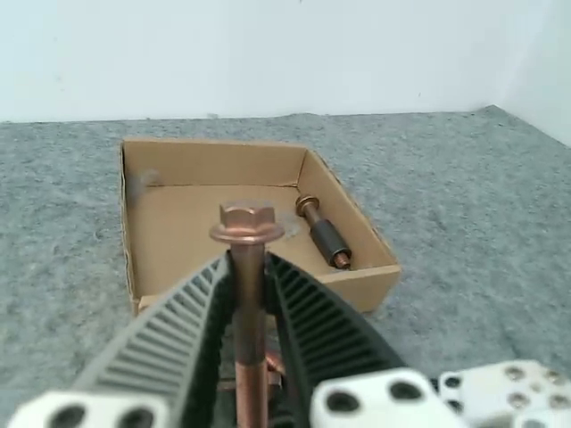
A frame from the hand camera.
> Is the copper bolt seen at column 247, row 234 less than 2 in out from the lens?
No
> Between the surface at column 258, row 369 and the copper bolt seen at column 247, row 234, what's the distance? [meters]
The distance is about 0.047 m.
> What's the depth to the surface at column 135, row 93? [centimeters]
I'd estimate 54.3 cm.
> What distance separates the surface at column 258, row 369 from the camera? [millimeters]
134 mm from the camera.
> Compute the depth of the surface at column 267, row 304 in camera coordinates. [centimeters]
Close to 12.7 cm.
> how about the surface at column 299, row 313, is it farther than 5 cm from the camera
Yes
